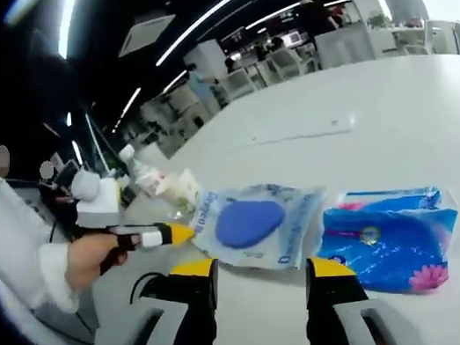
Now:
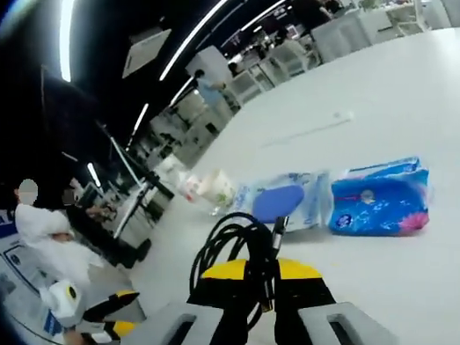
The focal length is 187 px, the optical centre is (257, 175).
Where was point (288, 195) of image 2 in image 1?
[264, 214]
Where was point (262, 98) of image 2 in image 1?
[251, 97]
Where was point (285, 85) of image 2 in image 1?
[277, 87]
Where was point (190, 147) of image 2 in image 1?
[176, 138]
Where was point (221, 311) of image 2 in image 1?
on the gripper
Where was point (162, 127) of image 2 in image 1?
[151, 114]
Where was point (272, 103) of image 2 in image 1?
[262, 102]
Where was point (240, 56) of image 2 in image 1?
[239, 55]
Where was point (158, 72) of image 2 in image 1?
[156, 57]
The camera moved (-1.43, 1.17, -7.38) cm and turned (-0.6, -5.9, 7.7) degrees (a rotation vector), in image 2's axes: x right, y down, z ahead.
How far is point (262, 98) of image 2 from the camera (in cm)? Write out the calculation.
Match in image 1: (251, 97)
Lens distortion: too large to triangulate
Depth by eye ≈ 102.2 cm
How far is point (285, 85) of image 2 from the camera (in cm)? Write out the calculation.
Match in image 1: (277, 87)
Lens distortion: too large to triangulate
Depth by eye ≈ 91.2 cm
